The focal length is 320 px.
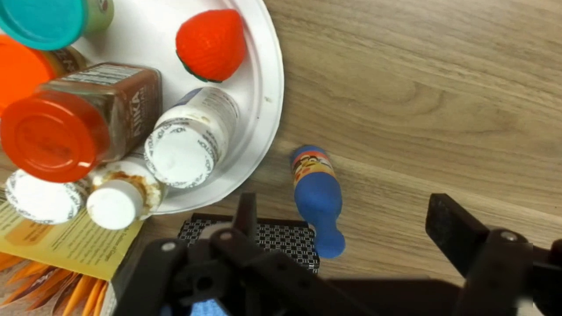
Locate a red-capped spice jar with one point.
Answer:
(52,136)

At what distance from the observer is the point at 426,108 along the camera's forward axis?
0.855 feet

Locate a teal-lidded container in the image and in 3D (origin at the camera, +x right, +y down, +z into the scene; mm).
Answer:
[41,22], at (-134, -77, 179)

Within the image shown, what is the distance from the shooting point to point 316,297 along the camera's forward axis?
79 millimetres

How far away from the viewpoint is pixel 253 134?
0.248 metres

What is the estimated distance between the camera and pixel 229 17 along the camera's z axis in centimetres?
20.0

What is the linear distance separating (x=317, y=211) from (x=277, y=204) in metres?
0.102

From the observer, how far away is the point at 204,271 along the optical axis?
111 millimetres

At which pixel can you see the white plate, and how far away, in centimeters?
[269,87], 23.2 centimeters

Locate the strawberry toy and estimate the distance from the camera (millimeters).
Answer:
(210, 46), 193 millimeters

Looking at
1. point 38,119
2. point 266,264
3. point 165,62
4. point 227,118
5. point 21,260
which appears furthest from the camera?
point 21,260

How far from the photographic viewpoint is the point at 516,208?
12.01 inches

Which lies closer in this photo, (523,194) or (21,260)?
(21,260)

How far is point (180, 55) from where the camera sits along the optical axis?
0.198m

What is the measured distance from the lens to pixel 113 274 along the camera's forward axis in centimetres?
23.3

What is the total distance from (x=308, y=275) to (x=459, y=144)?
0.240 m

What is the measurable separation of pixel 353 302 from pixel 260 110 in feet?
0.595

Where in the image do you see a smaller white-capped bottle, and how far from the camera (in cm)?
[115, 204], 17.8 cm

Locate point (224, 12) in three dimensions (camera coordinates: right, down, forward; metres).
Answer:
(-0.036, -0.092, 0.202)

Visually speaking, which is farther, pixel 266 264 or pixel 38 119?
pixel 38 119

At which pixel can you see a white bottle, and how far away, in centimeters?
(179, 153), 17.8 centimeters

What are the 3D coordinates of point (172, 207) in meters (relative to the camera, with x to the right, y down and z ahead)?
(-0.092, 0.040, 0.271)

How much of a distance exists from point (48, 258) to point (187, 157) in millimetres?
133
